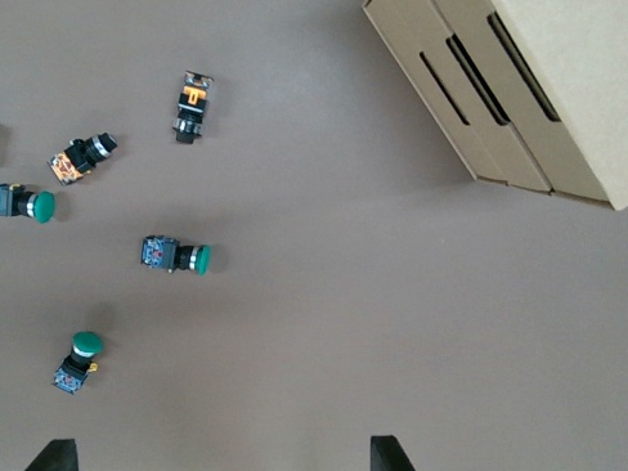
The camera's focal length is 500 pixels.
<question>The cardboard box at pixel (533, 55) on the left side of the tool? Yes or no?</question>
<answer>No.</answer>
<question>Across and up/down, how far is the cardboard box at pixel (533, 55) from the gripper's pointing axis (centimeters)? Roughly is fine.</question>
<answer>Right by 19 cm and up by 18 cm.</answer>
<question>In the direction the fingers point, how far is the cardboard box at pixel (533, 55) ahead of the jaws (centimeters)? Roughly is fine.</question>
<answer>18 cm.</answer>
